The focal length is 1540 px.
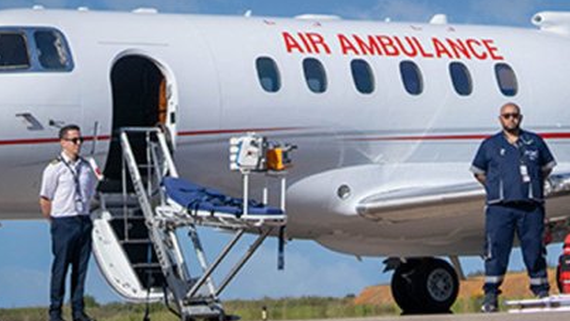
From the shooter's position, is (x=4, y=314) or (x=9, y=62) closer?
(x=9, y=62)

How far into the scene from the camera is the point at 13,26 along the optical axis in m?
16.6

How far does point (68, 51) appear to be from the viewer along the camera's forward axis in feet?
54.2

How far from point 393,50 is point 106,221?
4704 millimetres

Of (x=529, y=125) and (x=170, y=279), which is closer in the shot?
(x=170, y=279)

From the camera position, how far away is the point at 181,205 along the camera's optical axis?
51.0 ft

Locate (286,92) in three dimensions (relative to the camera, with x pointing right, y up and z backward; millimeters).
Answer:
(16, 786, -17820)

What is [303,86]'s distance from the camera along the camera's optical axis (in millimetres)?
18014

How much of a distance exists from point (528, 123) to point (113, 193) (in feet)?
18.9

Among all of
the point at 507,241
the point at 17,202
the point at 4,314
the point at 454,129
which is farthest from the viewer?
the point at 4,314

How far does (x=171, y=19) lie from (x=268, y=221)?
3359 millimetres

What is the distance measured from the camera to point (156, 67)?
1806cm

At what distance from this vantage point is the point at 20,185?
16194mm

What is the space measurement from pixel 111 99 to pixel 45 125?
88 centimetres

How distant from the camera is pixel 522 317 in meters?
10.3

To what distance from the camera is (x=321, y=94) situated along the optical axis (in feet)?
59.6

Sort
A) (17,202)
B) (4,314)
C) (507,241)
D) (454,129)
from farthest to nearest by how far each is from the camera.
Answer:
1. (4,314)
2. (454,129)
3. (17,202)
4. (507,241)

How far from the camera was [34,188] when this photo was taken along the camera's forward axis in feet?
53.5

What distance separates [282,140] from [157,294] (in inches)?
106

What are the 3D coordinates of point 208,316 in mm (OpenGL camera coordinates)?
(-755, -1539, -15381)

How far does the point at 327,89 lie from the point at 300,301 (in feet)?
38.7

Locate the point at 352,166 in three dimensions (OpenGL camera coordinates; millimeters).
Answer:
(816, -68, -18507)

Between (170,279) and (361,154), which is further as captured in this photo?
(361,154)
